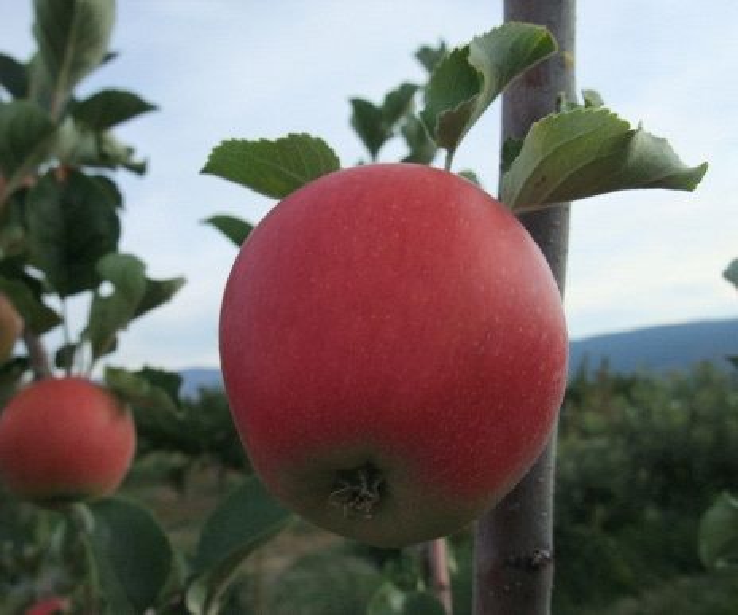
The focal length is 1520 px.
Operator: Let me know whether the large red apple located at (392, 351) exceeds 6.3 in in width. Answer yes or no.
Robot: no
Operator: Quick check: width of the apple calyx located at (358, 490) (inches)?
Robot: 0.5
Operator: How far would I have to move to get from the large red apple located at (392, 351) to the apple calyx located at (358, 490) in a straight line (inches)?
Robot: 1.4
